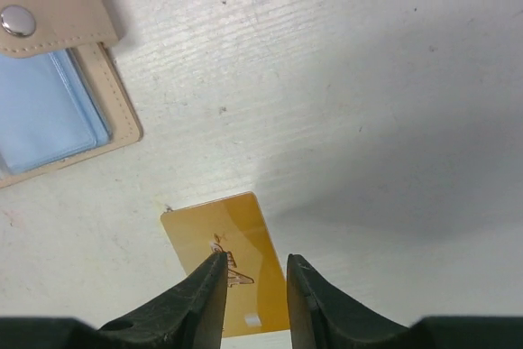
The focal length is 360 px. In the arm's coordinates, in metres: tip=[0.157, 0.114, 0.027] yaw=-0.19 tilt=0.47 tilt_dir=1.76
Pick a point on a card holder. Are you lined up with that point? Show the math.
Card holder: pixel (53, 107)
Where the gripper would land: (268, 227)
Error right in the image ≈ -0.098 m
Error up in the image ≈ 0.056 m
Image right, in the arm's axes = (cos(yaw), sin(yaw)) = (cos(-0.19), sin(-0.19)) = (0.982, -0.189)
Image up, in the arm's axes = (-sin(yaw), cos(yaw)) = (0.189, 0.982)
Move = error right * image right + error up * image up = -0.098 * (0.982, -0.189) + 0.056 * (0.189, 0.982) = (-0.086, 0.074) m
Target = tip + move = (0.157, 0.114) + (-0.086, 0.074) = (0.071, 0.188) m
Length of the move = sqrt((-0.086)^2 + 0.074^2) = 0.113 m
Lined up (within 0.02 m)? 0.113 >= 0.02, so no
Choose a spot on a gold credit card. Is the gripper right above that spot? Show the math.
Gold credit card: pixel (230, 225)
Where the gripper would land: (268, 227)
Error right in the image ≈ -0.020 m
Error up in the image ≈ -0.001 m
Image right, in the arm's axes = (cos(yaw), sin(yaw)) = (cos(-0.19), sin(-0.19)) = (0.982, -0.189)
Image up, in the arm's axes = (-sin(yaw), cos(yaw)) = (0.189, 0.982)
Move = error right * image right + error up * image up = -0.020 * (0.982, -0.189) + (-0.001) * (0.189, 0.982) = (-0.020, 0.003) m
Target = tip + move = (0.157, 0.114) + (-0.020, 0.003) = (0.137, 0.117) m
Length of the move = sqrt((-0.020)^2 + 0.003^2) = 0.02022 m
Lined up (within 0.02 m)? 0.02022 >= 0.02, so no
